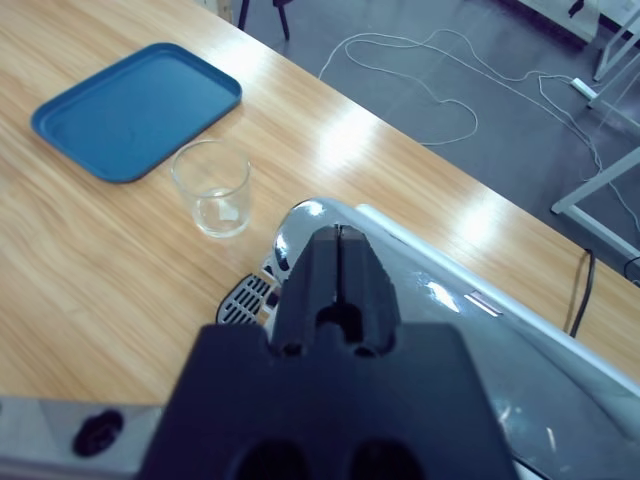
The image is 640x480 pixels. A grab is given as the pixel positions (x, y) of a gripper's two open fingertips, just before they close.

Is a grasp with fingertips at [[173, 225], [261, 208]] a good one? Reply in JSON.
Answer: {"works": false, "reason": "slips"}

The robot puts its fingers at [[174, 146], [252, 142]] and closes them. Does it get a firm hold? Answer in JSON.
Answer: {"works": false, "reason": "misses"}

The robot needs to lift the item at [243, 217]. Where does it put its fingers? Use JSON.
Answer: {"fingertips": [[167, 182], [257, 173]]}

